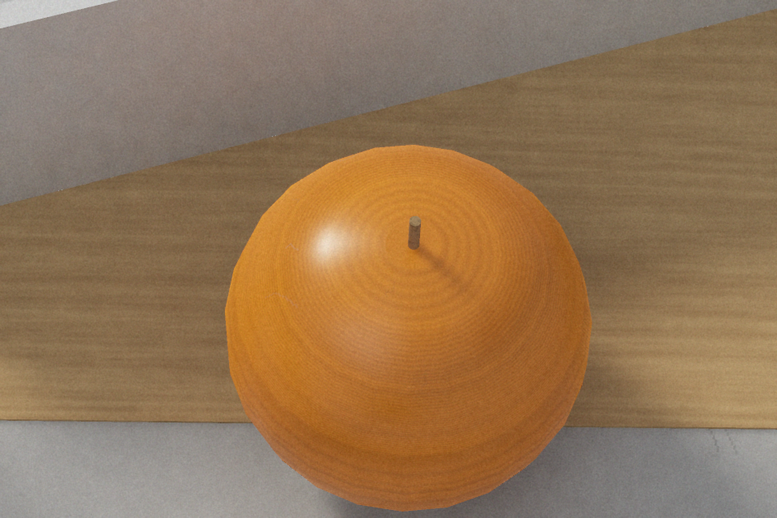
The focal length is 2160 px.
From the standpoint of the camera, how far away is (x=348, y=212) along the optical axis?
0.473 meters

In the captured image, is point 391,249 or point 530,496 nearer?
point 391,249

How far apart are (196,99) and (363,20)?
0.047m

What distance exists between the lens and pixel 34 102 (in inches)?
20.63

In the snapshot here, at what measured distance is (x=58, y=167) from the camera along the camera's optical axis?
552 millimetres

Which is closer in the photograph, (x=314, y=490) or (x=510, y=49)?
(x=314, y=490)

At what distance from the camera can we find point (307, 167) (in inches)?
22.30

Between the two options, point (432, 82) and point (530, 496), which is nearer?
point (530, 496)

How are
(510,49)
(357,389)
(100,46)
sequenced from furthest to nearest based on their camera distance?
(510,49)
(100,46)
(357,389)

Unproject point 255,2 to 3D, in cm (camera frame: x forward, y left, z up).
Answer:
(51.7, 3.2, 6.1)

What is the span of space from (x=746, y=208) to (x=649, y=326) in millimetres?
44

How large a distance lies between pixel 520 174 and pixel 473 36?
0.126ft

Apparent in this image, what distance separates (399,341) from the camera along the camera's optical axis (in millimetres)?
460

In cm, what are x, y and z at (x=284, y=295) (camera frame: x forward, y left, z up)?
(47.0, 2.3, -0.8)

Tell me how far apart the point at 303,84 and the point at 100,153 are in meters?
0.055

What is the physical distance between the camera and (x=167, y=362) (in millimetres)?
538

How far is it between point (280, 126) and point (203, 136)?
0.069 feet

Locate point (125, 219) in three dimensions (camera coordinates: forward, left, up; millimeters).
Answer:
(558, 68, 10)

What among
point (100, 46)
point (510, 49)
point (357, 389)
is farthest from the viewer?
point (510, 49)

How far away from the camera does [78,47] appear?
510 millimetres

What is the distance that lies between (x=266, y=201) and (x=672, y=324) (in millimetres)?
109

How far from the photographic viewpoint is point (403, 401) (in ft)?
1.515

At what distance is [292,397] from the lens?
47.1 cm
